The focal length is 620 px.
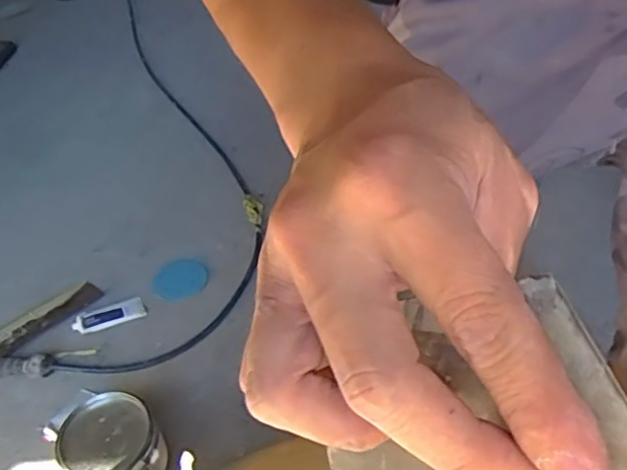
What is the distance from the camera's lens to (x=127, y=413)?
94.0 cm

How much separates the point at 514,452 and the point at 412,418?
0.03 metres

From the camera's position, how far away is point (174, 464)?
0.96 m

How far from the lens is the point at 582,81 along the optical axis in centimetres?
44.6

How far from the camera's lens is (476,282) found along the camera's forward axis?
0.15 meters

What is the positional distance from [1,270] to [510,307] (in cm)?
136.0

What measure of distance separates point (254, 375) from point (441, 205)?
0.213ft

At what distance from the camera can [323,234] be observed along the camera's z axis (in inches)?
6.44

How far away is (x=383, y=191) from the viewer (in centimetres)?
15.3

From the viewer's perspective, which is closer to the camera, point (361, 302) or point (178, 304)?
point (361, 302)

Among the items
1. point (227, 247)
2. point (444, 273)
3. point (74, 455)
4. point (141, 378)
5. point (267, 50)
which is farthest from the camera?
point (227, 247)

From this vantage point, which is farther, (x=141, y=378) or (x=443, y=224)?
(x=141, y=378)

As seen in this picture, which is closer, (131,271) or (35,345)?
(35,345)

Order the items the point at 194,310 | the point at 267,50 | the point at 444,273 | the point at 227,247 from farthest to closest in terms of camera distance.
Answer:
the point at 227,247, the point at 194,310, the point at 267,50, the point at 444,273

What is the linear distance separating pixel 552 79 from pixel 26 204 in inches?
54.79

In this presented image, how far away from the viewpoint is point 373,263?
163 millimetres

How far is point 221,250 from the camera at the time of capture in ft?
4.36

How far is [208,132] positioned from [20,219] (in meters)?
0.53

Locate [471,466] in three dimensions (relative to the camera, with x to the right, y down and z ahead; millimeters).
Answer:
(37, 54, 147)

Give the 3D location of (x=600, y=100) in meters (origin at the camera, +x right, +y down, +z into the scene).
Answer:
(0.204, -0.096, 0.455)

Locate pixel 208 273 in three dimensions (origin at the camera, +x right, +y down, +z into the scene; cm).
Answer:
(-21.7, 8.0, 126.8)

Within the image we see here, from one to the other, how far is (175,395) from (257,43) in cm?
88.5

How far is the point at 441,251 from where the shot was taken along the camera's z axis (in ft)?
0.50
